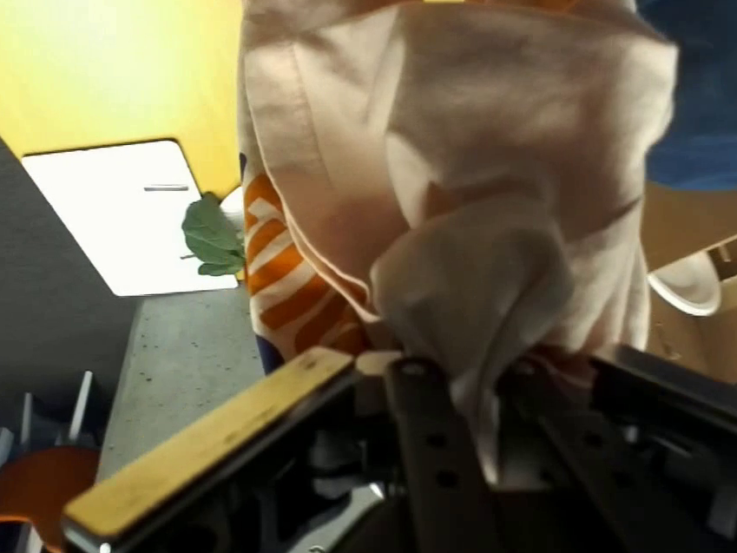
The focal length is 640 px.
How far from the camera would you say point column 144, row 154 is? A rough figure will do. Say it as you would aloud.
seventy-six centimetres
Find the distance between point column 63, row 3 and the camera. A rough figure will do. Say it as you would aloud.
sixty centimetres
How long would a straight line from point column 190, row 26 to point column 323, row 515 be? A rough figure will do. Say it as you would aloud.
sixty centimetres
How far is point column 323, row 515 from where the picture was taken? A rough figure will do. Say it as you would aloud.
twelve centimetres
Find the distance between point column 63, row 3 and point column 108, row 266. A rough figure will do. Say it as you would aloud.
forty-three centimetres
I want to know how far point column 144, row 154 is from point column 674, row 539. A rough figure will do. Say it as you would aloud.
seventy-seven centimetres
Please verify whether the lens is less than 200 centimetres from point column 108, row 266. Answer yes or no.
yes
